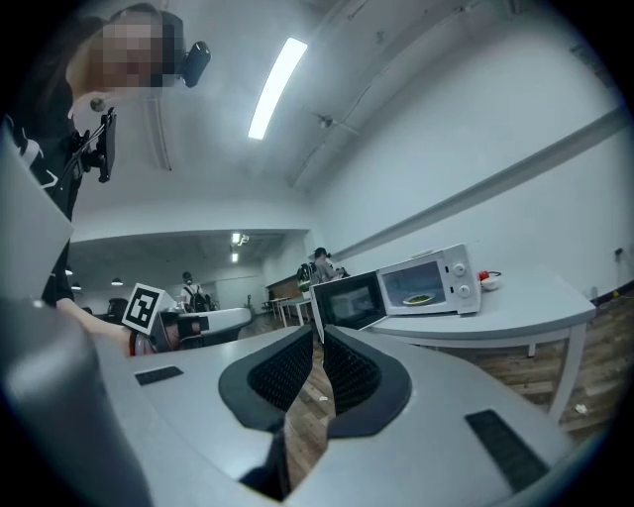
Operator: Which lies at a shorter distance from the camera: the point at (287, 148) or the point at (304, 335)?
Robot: The point at (304, 335)
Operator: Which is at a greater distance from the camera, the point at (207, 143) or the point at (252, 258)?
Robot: The point at (252, 258)
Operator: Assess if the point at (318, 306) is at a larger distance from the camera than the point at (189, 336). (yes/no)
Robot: Yes
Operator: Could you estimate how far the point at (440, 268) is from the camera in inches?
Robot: Roughly 19 in
